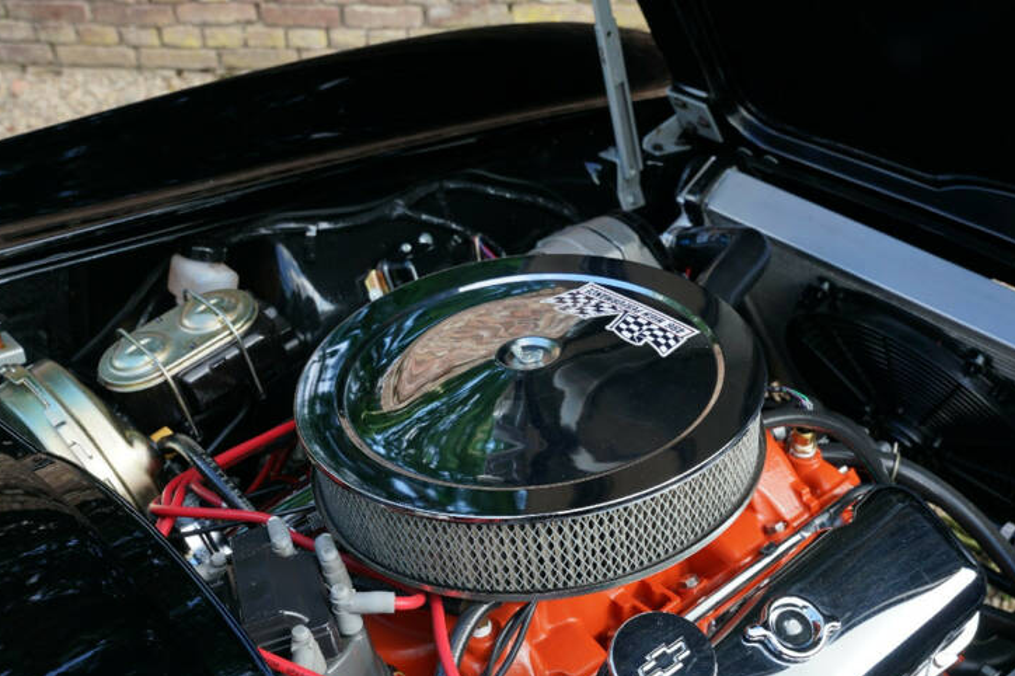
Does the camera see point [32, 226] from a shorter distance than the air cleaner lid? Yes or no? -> no
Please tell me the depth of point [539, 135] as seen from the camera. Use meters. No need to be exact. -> 1.8
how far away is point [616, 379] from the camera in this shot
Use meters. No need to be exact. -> 1.3
